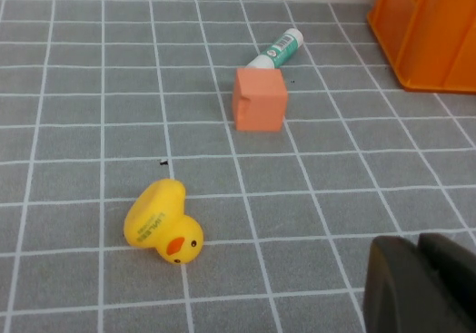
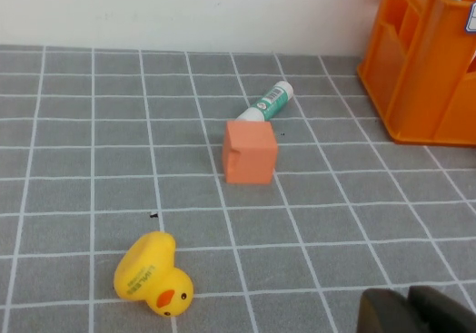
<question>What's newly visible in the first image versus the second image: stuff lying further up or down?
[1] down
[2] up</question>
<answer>1</answer>
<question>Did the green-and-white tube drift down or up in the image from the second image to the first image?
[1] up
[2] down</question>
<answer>1</answer>
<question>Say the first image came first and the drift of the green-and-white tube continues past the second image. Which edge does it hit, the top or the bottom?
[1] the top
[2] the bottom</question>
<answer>2</answer>
